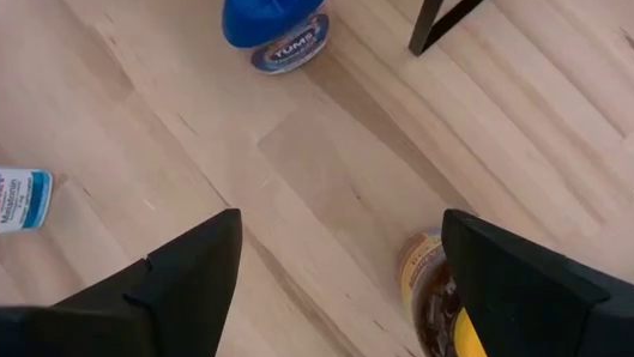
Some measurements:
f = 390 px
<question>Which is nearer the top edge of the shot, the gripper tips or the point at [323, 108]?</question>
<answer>the point at [323, 108]</answer>
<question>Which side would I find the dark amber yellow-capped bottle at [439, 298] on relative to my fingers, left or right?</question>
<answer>right</answer>
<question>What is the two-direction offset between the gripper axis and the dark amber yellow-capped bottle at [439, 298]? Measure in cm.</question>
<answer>right 5.1 cm / down 7.3 cm</answer>
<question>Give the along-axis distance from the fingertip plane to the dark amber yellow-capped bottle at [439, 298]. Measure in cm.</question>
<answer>5.3 cm</answer>
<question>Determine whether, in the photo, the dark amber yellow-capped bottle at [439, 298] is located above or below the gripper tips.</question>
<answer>below</answer>
